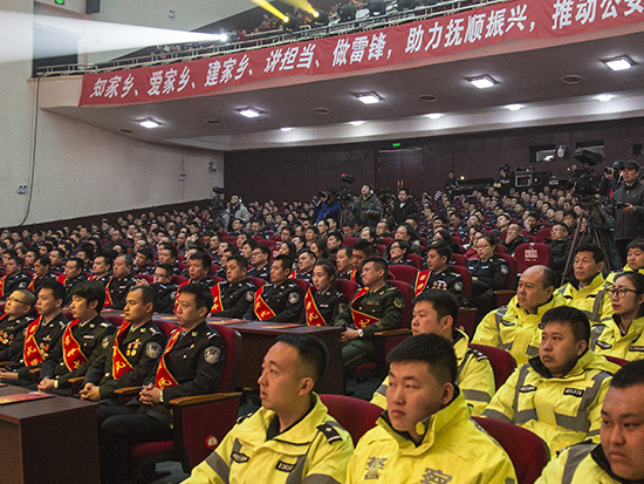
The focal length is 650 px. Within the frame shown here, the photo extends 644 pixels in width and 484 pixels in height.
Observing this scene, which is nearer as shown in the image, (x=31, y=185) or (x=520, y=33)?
(x=520, y=33)

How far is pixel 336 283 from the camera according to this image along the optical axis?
4.60m

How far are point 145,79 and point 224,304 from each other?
22.0ft

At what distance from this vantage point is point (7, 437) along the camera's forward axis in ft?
7.14

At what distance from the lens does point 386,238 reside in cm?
736

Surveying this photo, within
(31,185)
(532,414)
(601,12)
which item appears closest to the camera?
(532,414)

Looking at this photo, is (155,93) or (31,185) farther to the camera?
(31,185)

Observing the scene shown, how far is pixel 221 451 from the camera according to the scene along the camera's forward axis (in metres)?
1.76

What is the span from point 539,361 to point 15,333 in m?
3.06

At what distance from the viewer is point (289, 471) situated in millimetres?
1610

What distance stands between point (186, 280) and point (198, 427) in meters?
2.93

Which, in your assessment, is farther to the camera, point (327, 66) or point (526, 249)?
point (327, 66)

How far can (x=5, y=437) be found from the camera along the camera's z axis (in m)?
2.19

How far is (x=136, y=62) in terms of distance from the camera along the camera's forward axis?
12.1 metres

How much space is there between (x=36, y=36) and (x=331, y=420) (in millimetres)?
12877

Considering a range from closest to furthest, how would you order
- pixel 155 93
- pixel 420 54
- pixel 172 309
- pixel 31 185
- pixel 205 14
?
pixel 172 309, pixel 420 54, pixel 155 93, pixel 31 185, pixel 205 14

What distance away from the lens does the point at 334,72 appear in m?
9.04

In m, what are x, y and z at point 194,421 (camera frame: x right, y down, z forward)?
(-0.49, 0.70, 2.53)

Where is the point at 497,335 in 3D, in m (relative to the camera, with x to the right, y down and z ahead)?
(0.80, 0.43, 2.95)

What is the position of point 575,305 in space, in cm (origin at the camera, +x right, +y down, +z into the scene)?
(136, 34, 348)

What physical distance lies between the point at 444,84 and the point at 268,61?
2.63 meters

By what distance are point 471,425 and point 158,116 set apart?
37.9 ft

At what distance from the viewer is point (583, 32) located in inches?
282
